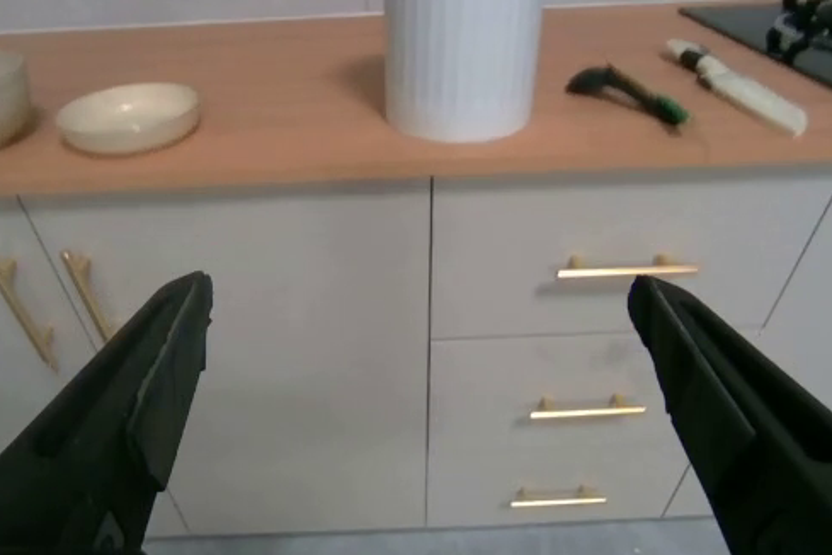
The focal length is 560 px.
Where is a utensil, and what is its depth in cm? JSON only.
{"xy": [136, 108], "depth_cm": 56.0}
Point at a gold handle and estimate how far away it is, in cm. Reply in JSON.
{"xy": [0, 269], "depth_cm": 53.6}
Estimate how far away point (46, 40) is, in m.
0.850
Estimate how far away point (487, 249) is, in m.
0.547
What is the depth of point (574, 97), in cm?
56.5
